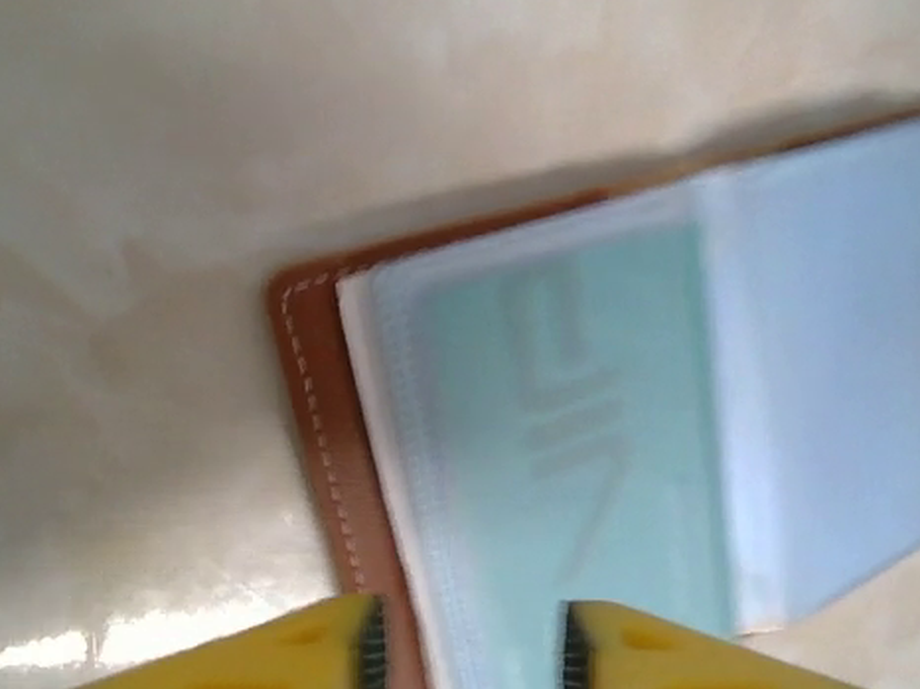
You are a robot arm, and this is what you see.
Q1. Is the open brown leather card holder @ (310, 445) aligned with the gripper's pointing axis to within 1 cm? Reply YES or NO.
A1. NO

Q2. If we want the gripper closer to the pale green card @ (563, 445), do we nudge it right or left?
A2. right

